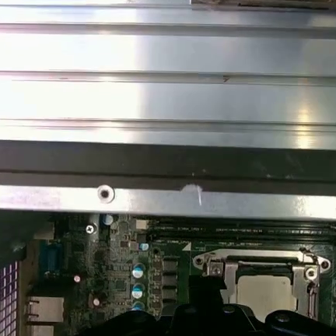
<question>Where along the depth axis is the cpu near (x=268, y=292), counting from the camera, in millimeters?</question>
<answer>221 millimeters.</answer>
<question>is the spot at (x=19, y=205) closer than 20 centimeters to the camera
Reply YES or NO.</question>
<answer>YES.</answer>
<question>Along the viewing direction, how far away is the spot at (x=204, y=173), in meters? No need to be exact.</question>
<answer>0.08 meters.</answer>
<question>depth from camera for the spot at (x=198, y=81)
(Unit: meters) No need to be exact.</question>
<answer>0.26 meters.</answer>
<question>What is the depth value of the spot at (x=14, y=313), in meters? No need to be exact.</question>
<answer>0.20 meters.</answer>
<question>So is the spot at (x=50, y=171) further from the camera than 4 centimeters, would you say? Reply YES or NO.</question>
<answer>YES.</answer>
